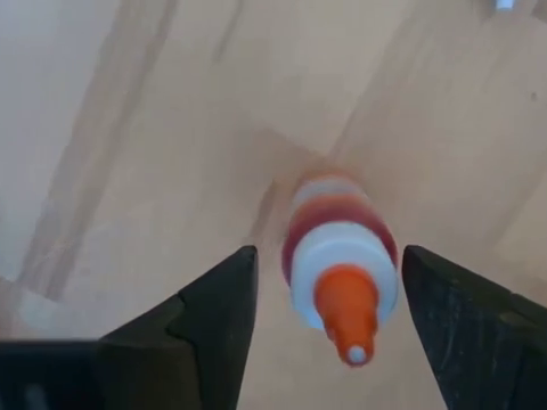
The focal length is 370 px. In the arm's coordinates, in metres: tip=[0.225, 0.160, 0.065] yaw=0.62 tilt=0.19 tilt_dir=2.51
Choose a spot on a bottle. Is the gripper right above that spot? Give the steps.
Bottle: at (340, 248)
Where the gripper would land: (326, 268)
Offset right in the image: about 0.003 m
Offset up in the image: about 0.009 m
Image right, in the arm's axes = (cos(yaw), sin(yaw)) = (cos(0.62), sin(0.62)) = (0.814, 0.581)
Image up, in the arm's axes = (-sin(yaw), cos(yaw)) = (-0.581, 0.814)
Move = offset right * image right + offset up * image up = 0.003 * (0.814, 0.581) + 0.009 * (-0.581, 0.814) = (-0.003, 0.009) m
New position = tip + move = (0.225, 0.160) + (-0.003, 0.009) = (0.222, 0.169) m
Length of the move = sqrt((-0.003)^2 + 0.009^2) = 0.009 m
Lined up (within 0.02 m)? 0.009 < 0.02, so yes
